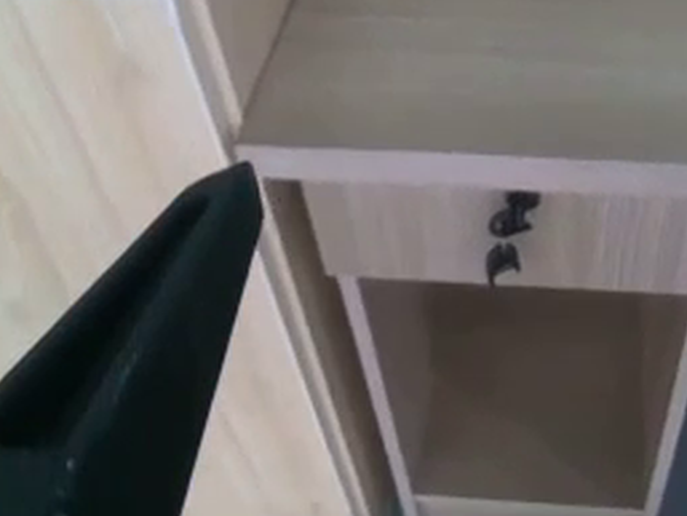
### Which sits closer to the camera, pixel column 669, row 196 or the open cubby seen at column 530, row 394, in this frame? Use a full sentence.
Looking at pixel column 669, row 196 and the open cubby seen at column 530, row 394, the camera sits closer to pixel column 669, row 196.

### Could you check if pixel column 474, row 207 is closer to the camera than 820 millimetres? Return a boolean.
True

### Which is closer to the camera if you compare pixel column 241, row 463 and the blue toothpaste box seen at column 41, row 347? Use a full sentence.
I'd need a view that shows the blue toothpaste box, and this one doesn't.

